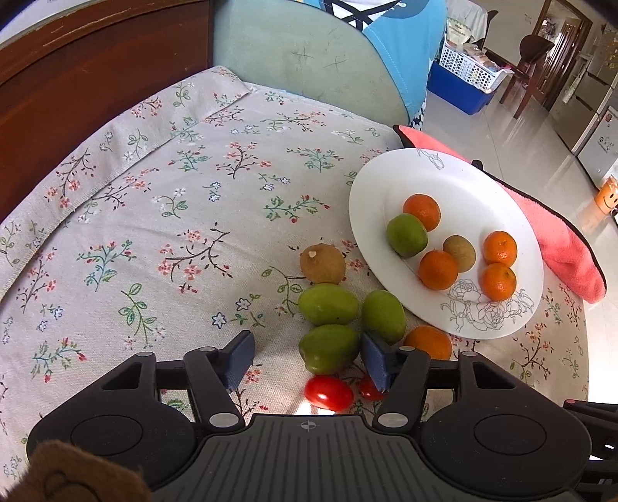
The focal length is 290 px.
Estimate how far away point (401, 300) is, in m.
0.191
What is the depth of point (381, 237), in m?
0.221
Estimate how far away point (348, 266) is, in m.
0.209
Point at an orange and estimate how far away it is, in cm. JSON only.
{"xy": [419, 204], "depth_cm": 21.8}
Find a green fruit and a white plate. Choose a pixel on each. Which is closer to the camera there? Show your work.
Green fruit: at (329, 347), depth ≈ 14.9 cm
White plate: at (475, 208), depth ≈ 26.1 cm
Depths: 14.9 < 26.1
Closer to the camera: green fruit
